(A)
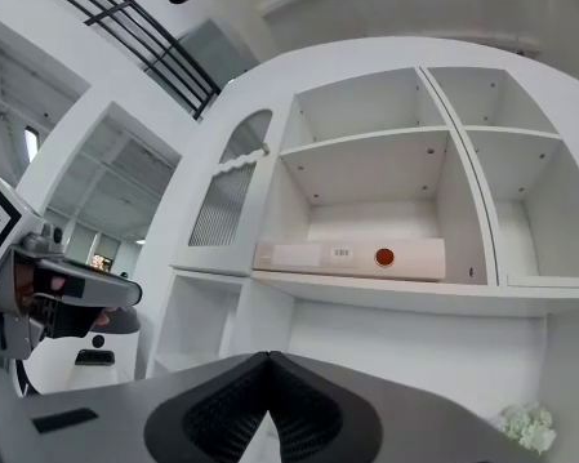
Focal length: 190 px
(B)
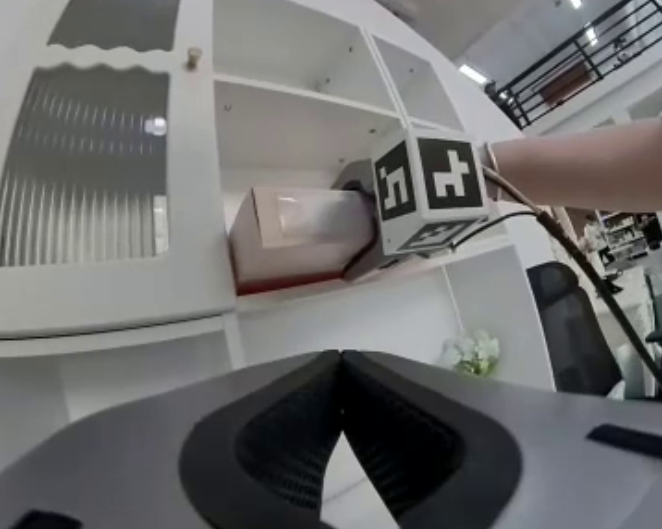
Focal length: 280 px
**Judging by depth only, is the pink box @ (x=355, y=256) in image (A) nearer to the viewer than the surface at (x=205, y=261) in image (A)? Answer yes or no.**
Yes

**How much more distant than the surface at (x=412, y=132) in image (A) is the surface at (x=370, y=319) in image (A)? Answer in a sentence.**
The surface at (x=370, y=319) in image (A) is more remote from the camera than the surface at (x=412, y=132) in image (A) by 10 centimeters.

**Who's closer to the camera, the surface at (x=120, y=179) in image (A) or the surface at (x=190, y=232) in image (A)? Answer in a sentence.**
For the surface at (x=120, y=179) in image (A) versus the surface at (x=190, y=232) in image (A), closer to the camera is the surface at (x=190, y=232) in image (A).

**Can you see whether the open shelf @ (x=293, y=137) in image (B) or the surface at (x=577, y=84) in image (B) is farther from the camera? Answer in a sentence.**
Between the open shelf @ (x=293, y=137) in image (B) and the surface at (x=577, y=84) in image (B), the one lying at greater depth is the surface at (x=577, y=84) in image (B).

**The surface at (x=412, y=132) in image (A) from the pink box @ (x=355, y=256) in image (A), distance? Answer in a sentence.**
From the surface at (x=412, y=132) in image (A) to the pink box @ (x=355, y=256) in image (A) it is 28 centimeters.

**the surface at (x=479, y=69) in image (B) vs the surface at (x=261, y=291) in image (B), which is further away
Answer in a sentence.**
Between the surface at (x=479, y=69) in image (B) and the surface at (x=261, y=291) in image (B), the object deeper in the scene is the surface at (x=479, y=69) in image (B).

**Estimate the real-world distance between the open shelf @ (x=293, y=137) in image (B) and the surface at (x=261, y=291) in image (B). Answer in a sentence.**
As the crow flies, the open shelf @ (x=293, y=137) in image (B) to the surface at (x=261, y=291) in image (B) is 33 centimeters.

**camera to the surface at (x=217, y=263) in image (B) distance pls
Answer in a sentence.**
The distance from the camera to the surface at (x=217, y=263) in image (B) is 27 centimeters.

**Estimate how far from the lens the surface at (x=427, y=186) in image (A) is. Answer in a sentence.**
From where the picture was taken, the surface at (x=427, y=186) in image (A) is about 45 centimeters away.

